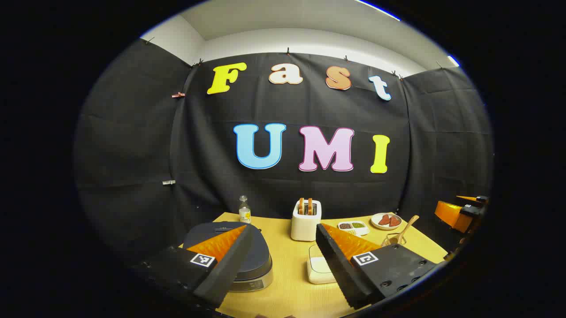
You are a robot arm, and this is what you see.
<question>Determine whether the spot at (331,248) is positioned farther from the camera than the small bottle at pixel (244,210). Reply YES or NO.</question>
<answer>NO</answer>
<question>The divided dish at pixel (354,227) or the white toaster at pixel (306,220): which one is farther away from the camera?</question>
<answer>divided dish</answer>
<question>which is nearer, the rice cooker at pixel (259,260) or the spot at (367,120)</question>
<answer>rice cooker at pixel (259,260)</answer>
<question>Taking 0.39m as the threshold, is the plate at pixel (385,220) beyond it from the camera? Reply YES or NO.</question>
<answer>YES</answer>
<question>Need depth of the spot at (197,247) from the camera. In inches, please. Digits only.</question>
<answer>3.1</answer>
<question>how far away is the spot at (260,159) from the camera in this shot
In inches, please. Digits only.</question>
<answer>32.6</answer>
